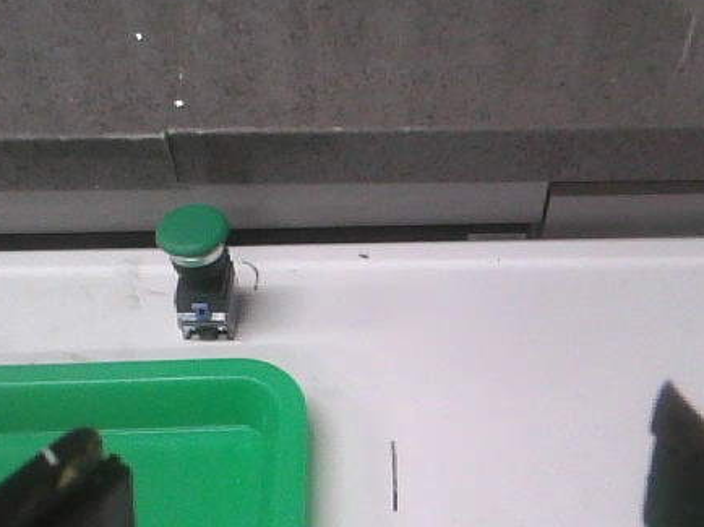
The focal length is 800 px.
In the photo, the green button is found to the left of the gripper.
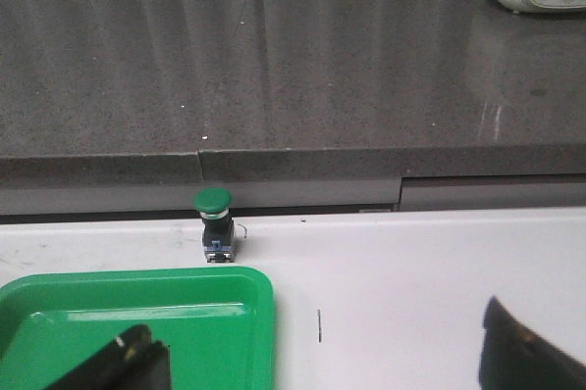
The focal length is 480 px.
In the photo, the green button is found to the left of the gripper.
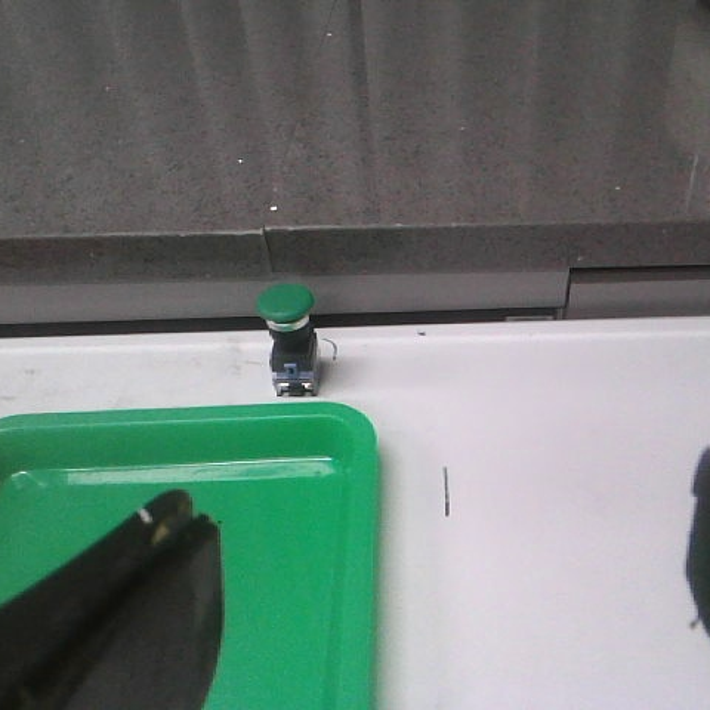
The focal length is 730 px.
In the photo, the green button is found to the left of the gripper.
